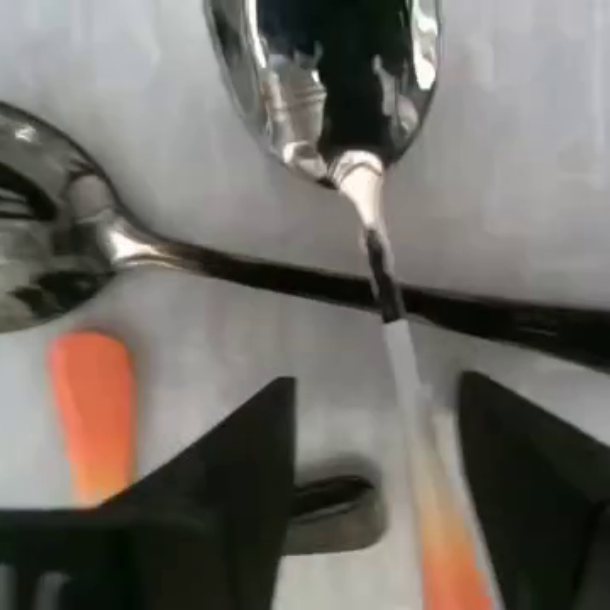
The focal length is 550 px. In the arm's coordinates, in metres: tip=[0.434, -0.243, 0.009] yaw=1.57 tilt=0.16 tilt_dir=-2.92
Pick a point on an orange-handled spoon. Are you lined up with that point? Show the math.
Orange-handled spoon: pixel (402, 363)
Where the gripper would land: (369, 393)
Gap right in the image ≈ 0.006 m
Gap up in the image ≈ 0.008 m
Image right, in the arm's axes = (cos(yaw), sin(yaw)) = (cos(1.57), sin(1.57)) = (0.001, 1.000)
Image up, in the arm's axes = (-sin(yaw), cos(yaw)) = (-1.000, 0.001)
Move = gap right × image right + gap up × image up = 0.006 × (0.001, 1.000) + 0.008 × (-1.000, 0.001) = (-0.008, 0.006) m
Target = tip + move = (0.434, -0.243) + (-0.008, 0.006) = (0.426, -0.237) m
Length of the move = √((-0.008)² + 0.006²) = 0.010 m
Lined up (within 0.02 m)? 0.010 < 0.02, so yes
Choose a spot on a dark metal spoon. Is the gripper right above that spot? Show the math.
Dark metal spoon: pixel (282, 273)
Where the gripper would land: (369, 393)
Gap right in the image ≈ -0.017 m
Gap up in the image ≈ 0.025 m
Image right, in the arm's axes = (cos(yaw), sin(yaw)) = (cos(1.57), sin(1.57)) = (0.001, 1.000)
Image up, in the arm's axes = (-sin(yaw), cos(yaw)) = (-1.000, 0.001)
Move = gap right × image right + gap up × image up = -0.017 × (0.001, 1.000) + 0.025 × (-1.000, 0.001) = (-0.025, -0.017) m
Target = tip + move = (0.434, -0.243) + (-0.025, -0.017) = (0.409, -0.260) m
Length of the move = √((-0.025)² + (-0.017)²) = 0.030 m
Lined up (within 0.02 m)? 0.030 ≥ 0.02, so no
